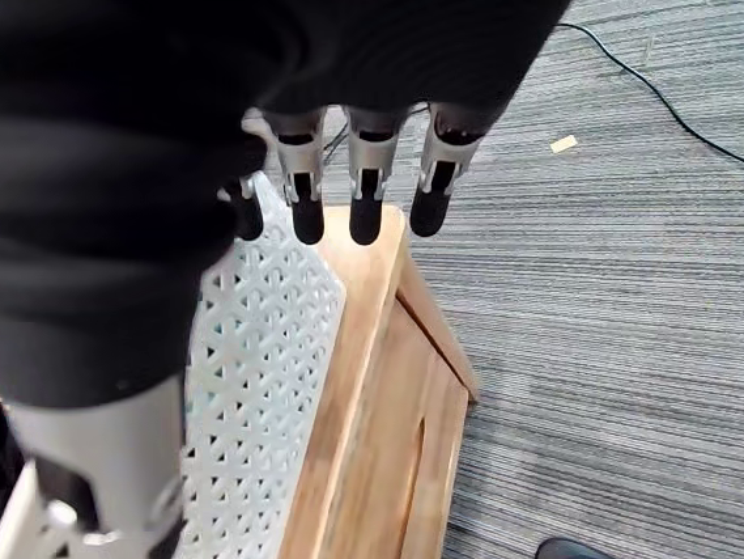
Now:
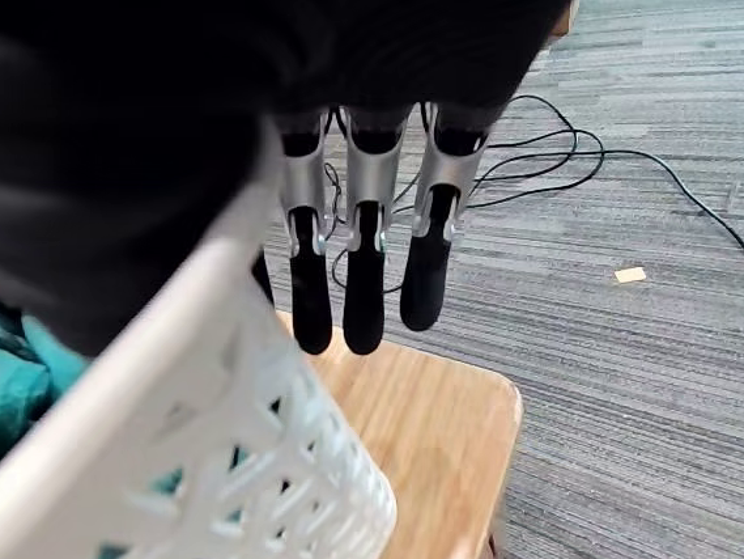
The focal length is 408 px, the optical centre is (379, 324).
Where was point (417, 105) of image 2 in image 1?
on the gripper
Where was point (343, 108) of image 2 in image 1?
on the gripper
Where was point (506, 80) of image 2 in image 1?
on the gripper
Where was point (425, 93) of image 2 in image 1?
on the gripper
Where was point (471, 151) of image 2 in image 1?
on the gripper
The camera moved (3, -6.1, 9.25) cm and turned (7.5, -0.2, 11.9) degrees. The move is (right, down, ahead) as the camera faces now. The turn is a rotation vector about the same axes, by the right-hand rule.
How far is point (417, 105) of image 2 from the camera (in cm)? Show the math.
In image 1: it moves with the camera, so can't triangulate
Depth by eye ≈ 6.3 cm
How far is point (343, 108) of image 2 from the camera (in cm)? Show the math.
In image 1: it moves with the camera, so can't triangulate
Depth by eye ≈ 6.8 cm
